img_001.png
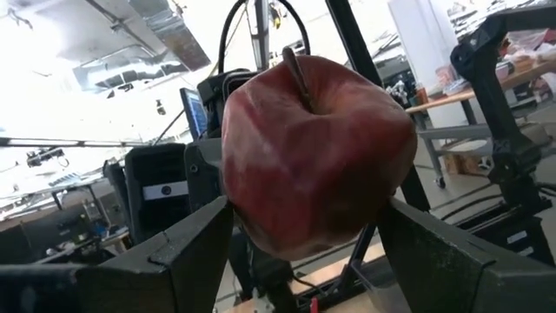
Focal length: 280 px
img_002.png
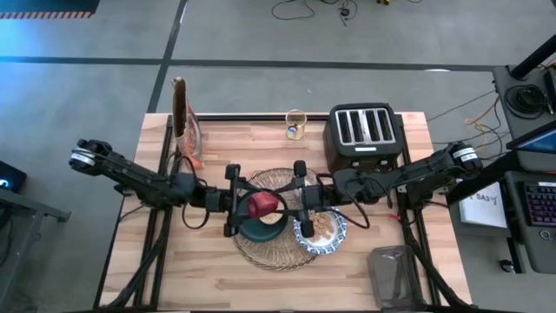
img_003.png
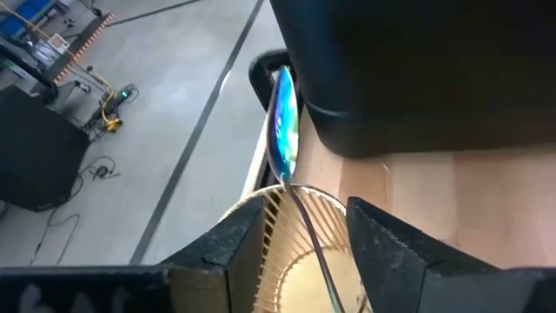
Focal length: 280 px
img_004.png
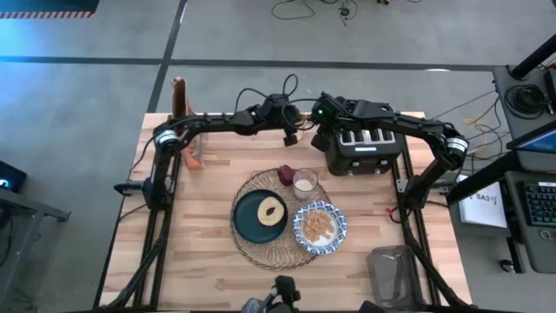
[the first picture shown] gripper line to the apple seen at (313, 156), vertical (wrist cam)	up by 3 centimetres
